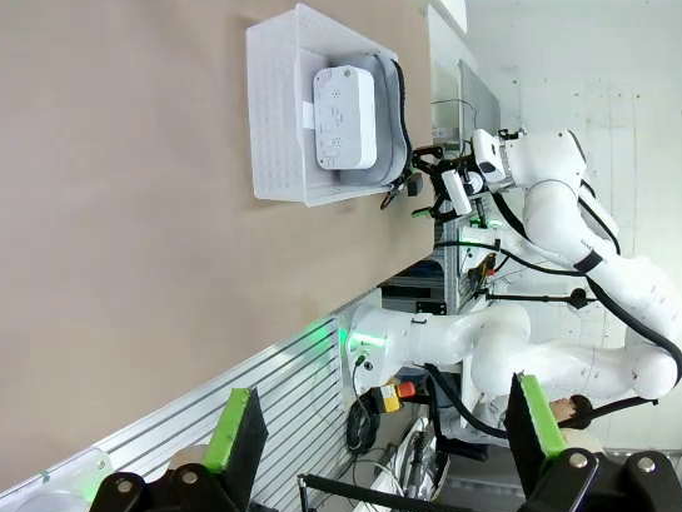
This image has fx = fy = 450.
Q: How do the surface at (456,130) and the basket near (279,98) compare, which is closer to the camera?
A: I'd say the basket near (279,98).
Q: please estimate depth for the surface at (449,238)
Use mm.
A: Roughly 2109 mm.
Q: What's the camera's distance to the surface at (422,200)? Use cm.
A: Its depth is about 102.1 cm.
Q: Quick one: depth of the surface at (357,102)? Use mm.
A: Looks like 558 mm.
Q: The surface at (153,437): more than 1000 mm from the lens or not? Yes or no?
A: no
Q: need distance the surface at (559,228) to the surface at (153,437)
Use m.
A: Somewhere around 0.690 m.
